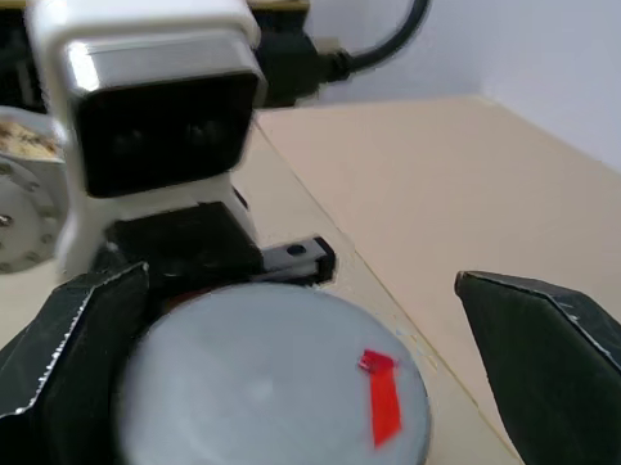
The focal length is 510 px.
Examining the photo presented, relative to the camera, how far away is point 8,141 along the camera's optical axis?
0.558 ft

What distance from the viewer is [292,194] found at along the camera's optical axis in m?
0.53

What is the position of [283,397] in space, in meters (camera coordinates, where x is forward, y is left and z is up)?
(0.078, 0.004, -0.025)

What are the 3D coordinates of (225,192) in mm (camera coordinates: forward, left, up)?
(148, 25, 12)

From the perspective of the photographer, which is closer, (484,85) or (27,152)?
(27,152)

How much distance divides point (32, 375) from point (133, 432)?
0.064 feet

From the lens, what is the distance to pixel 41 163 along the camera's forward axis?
0.550 ft

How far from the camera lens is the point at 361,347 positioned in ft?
0.29

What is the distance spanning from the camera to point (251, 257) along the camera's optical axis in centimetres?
13.2

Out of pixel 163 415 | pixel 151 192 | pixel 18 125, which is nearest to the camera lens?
pixel 163 415

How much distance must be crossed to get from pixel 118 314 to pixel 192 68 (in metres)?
0.05

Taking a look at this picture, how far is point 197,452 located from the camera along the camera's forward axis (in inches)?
2.76

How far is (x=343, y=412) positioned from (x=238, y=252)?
0.06m

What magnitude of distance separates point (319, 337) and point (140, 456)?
35 millimetres

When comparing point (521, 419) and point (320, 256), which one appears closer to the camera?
point (521, 419)

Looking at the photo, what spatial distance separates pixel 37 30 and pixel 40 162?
0.08 metres

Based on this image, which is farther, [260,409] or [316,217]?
[316,217]

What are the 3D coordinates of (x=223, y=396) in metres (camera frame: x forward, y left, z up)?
(0.077, 0.013, -0.025)

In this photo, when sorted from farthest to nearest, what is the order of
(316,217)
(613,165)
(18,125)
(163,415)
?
(613,165), (316,217), (18,125), (163,415)

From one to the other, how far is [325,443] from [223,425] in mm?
15

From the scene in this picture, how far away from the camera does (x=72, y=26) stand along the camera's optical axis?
0.313ft

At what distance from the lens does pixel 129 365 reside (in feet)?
0.26

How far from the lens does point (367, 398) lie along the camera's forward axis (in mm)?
81
